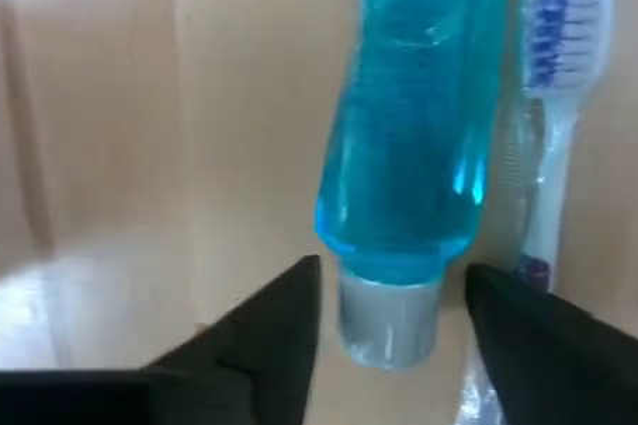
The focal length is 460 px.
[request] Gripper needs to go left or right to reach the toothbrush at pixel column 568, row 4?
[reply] Right
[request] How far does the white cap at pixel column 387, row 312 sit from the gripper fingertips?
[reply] 2.5 cm
